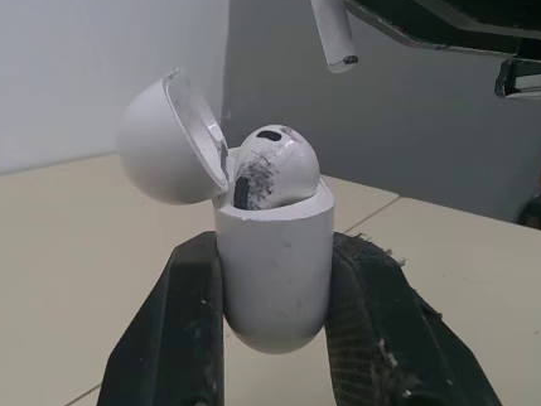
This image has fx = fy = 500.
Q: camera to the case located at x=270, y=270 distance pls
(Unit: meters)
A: 0.077 m
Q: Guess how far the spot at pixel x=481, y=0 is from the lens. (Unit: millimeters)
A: 72 mm
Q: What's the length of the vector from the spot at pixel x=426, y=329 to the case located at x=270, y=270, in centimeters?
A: 2.4 cm
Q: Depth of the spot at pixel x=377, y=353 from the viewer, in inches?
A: 2.5 in
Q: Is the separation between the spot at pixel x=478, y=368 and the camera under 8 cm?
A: Yep
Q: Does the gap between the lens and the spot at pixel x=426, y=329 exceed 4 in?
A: Nope
